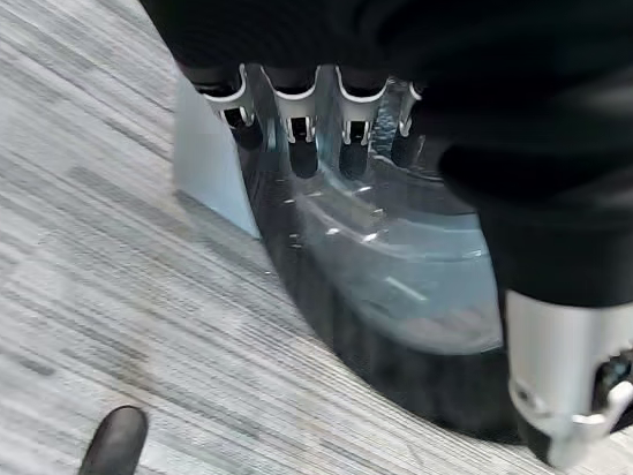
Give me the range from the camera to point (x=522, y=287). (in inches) around 2.7in
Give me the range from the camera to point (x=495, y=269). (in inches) around 2.9in
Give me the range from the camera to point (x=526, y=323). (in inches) around 2.8in
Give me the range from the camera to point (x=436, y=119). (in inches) around 2.7in
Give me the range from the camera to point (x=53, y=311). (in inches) around 20.6in
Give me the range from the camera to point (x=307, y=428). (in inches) around 23.1in
